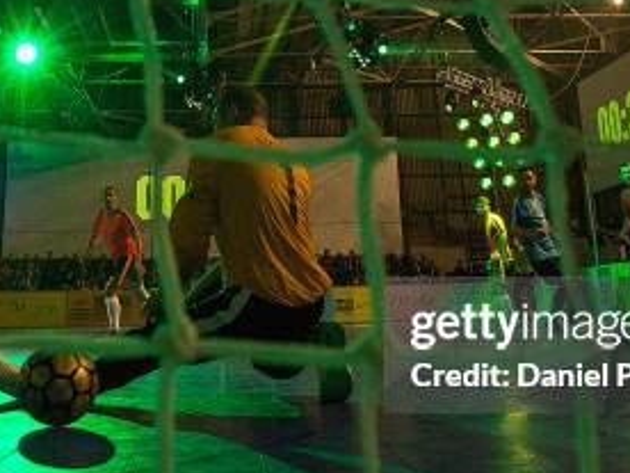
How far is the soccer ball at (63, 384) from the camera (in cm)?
264.1
